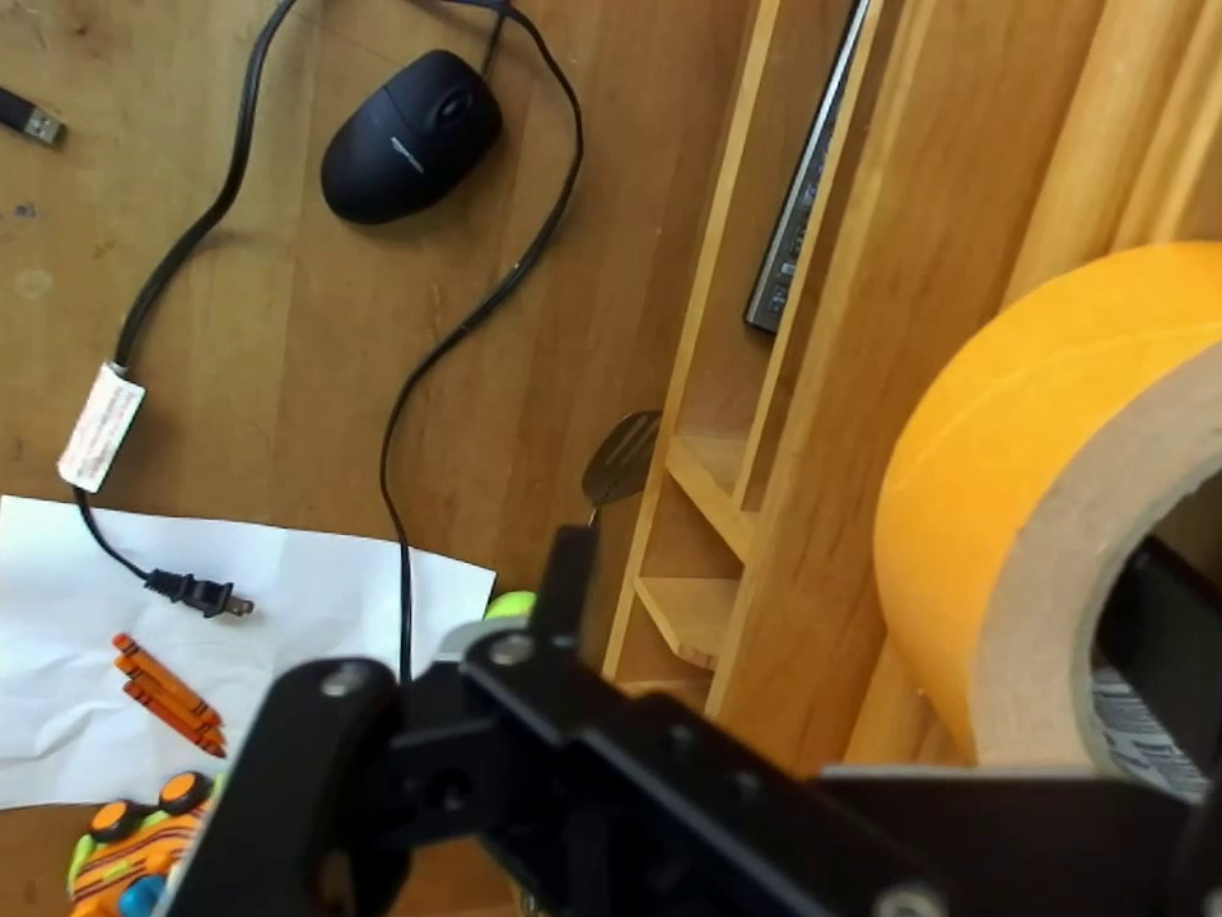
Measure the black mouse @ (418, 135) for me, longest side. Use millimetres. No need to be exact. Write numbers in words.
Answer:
One hundred seven millimetres.
